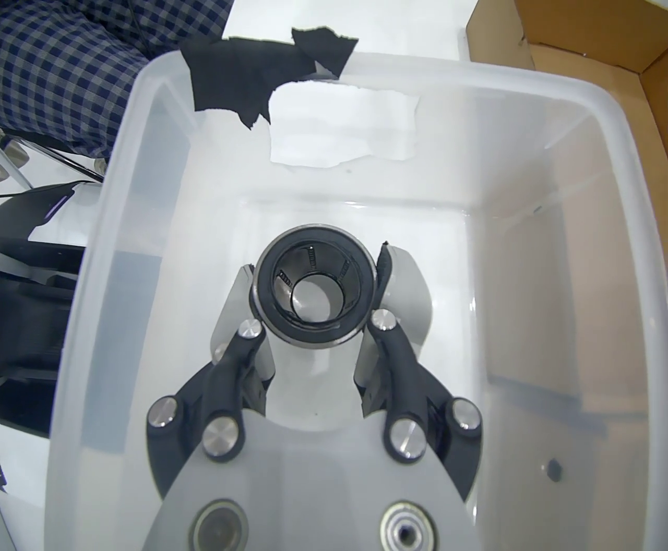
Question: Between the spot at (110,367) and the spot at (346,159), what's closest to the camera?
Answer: the spot at (110,367)

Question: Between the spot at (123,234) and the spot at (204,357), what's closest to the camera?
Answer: the spot at (123,234)

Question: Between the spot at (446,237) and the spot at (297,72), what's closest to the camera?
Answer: the spot at (297,72)

